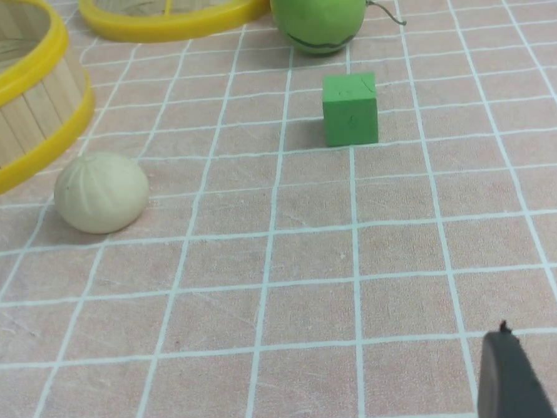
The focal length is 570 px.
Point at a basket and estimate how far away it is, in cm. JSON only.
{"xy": [127, 20], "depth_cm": 52.5}
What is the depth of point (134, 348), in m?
0.276
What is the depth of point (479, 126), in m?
0.382
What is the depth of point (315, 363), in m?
0.261
